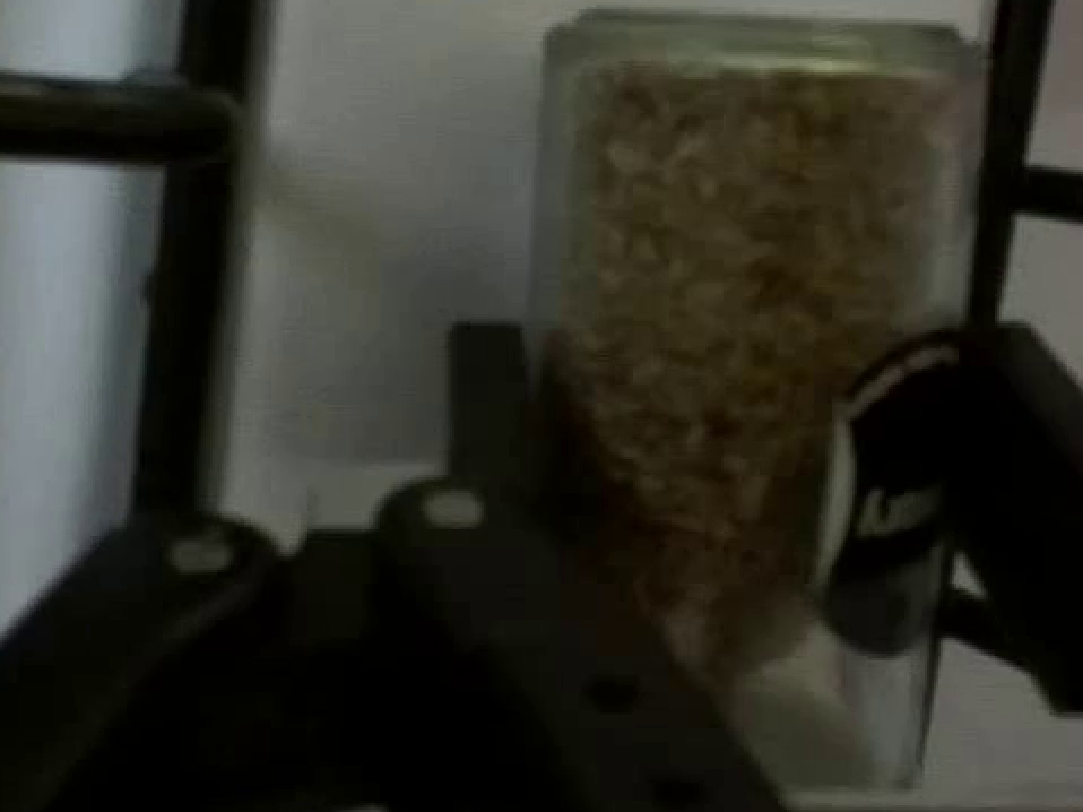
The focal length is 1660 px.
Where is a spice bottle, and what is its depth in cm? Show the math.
Pixel: (747, 218)
Edges: (728, 689), (764, 16)
Size in the image = √((764 − 728)² + (689 − 16)²) = 674 px
Actual size ≈ 5.9 cm
Distance = focal length × actual size ÷ size in the image = 1660 × 5.9 ÷ 674 = 14.5 cm
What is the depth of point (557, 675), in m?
0.098
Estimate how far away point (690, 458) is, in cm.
14.3
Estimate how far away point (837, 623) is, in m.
0.146
